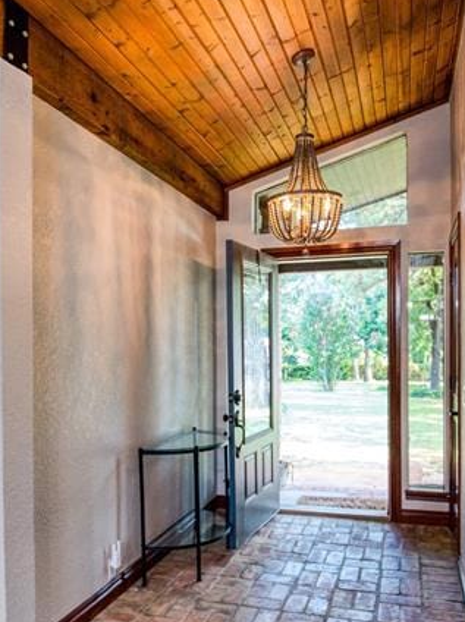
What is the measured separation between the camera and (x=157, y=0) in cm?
241

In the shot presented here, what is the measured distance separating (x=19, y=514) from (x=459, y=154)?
123 inches

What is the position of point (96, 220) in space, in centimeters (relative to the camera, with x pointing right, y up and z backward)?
(-73, 48, -302)

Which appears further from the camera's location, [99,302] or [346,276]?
[346,276]

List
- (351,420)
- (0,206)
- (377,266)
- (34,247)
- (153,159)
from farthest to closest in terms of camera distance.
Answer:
1. (351,420)
2. (377,266)
3. (153,159)
4. (34,247)
5. (0,206)

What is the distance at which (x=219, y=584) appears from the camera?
123 inches

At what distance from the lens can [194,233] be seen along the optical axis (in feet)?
14.6

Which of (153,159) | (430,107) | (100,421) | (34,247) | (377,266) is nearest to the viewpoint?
(34,247)

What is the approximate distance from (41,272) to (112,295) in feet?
2.12

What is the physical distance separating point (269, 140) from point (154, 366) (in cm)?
190

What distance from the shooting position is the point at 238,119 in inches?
147

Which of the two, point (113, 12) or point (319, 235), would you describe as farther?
point (319, 235)

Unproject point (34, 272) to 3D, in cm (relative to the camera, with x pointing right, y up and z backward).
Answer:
(-88, 17, -250)

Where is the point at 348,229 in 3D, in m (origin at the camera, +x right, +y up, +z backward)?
(0.96, 0.66, -4.58)

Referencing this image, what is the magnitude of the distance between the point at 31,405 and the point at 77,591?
1.10 metres

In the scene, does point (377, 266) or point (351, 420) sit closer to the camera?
point (377, 266)

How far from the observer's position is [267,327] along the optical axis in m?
4.60

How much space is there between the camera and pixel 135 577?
3174 millimetres

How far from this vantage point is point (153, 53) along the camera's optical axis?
2790mm

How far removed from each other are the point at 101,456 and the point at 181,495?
1.21 m

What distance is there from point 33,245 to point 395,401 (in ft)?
10.1

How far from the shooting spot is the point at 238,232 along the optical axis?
4900 millimetres

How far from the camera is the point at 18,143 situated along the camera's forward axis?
2.21 metres
